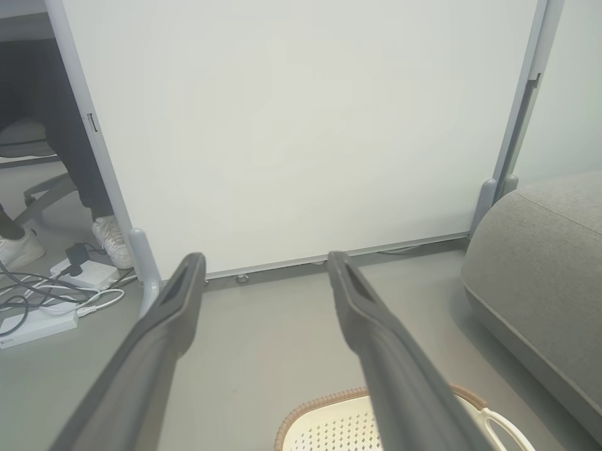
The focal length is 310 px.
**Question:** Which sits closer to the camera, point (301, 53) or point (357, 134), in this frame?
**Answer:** point (301, 53)

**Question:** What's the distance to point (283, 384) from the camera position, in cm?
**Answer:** 61.3 cm

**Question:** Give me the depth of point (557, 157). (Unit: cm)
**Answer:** 93.6 cm

